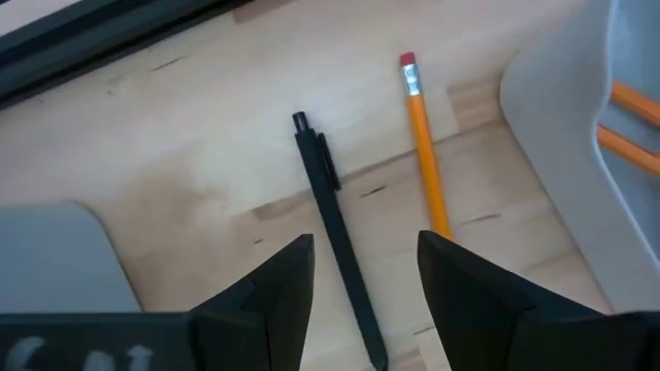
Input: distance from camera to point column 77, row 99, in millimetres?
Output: 170 mm.
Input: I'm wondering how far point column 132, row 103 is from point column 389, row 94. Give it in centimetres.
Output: 13.0 cm.
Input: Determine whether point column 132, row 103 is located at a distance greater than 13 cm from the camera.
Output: Yes.
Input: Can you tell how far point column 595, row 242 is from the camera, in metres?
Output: 0.145 m.
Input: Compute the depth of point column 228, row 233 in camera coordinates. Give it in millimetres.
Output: 175 mm.
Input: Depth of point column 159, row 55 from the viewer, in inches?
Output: 6.5 in.
